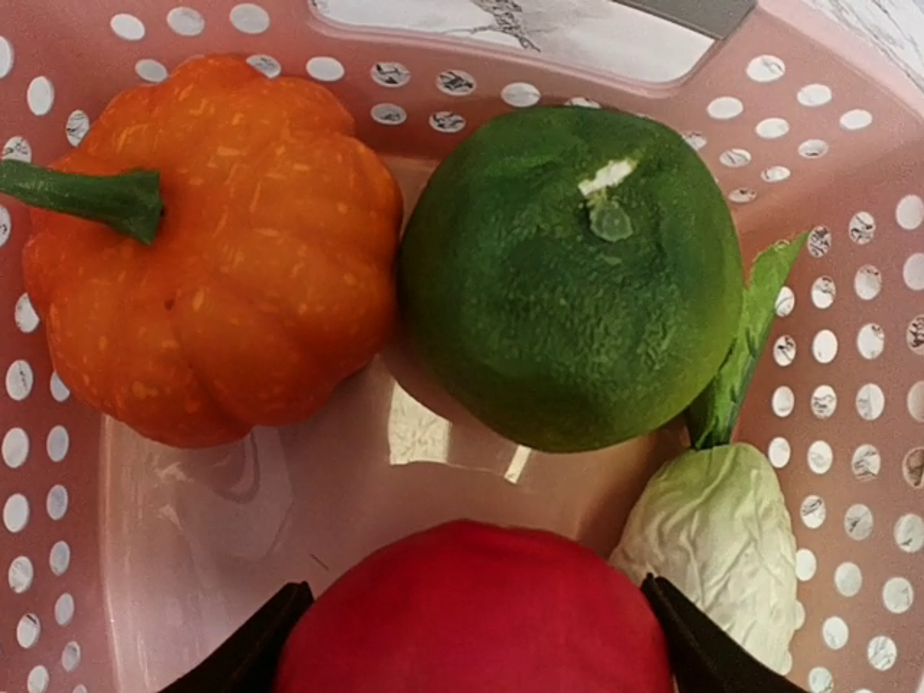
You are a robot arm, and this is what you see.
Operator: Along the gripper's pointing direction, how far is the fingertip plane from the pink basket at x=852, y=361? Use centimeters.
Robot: Approximately 2.5 centimeters
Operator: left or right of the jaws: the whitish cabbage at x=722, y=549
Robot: Right
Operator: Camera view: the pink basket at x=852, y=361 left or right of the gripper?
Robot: Right
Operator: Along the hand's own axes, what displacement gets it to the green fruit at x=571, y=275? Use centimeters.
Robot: Right 1.5 centimeters, up 6.7 centimeters, forward 1.3 centimeters
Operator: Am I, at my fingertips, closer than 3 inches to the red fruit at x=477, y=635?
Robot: Yes
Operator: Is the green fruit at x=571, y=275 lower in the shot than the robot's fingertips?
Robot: No
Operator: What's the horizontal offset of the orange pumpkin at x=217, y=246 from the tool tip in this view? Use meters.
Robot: Left 0.040 meters
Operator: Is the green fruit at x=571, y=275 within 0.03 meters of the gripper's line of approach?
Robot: No
